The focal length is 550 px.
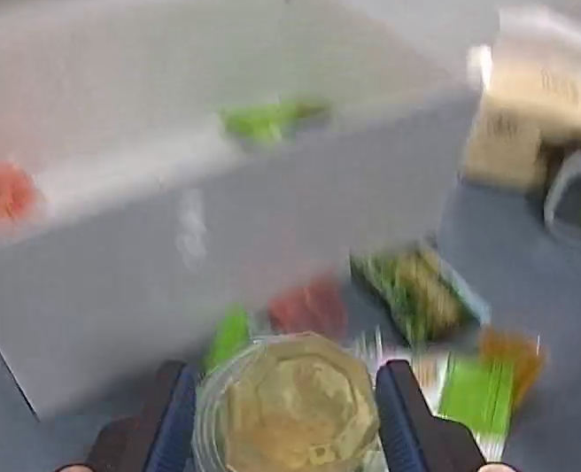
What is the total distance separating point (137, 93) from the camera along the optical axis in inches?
15.37

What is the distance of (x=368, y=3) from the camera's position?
50.0 centimetres

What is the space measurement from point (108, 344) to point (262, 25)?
0.949 ft

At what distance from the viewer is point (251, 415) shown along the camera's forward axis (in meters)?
0.11

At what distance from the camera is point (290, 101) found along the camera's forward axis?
0.46 m

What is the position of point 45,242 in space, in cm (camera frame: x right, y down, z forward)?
(-9.0, 0.2, 18.6)

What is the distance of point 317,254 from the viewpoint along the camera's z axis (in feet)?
0.97

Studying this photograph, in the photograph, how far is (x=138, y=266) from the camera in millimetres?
223

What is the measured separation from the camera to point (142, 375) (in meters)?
0.27

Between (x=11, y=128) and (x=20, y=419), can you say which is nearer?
(x=20, y=419)

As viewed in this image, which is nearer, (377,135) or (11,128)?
(377,135)

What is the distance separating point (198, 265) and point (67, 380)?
0.09m

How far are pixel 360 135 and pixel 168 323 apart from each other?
13.0 cm

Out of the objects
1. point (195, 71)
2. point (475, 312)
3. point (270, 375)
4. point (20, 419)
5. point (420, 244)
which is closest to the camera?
point (270, 375)

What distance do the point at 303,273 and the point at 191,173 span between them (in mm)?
111

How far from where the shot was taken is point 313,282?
300 millimetres

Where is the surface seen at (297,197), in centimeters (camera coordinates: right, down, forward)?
(0.3, -1.8, 25.6)

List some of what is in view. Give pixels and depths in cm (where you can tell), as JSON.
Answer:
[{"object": "white box", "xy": [208, 234], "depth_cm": 23.7}, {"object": "clear round snack cup", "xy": [288, 437]}, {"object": "green packet", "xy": [270, 123], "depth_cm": 41.7}]
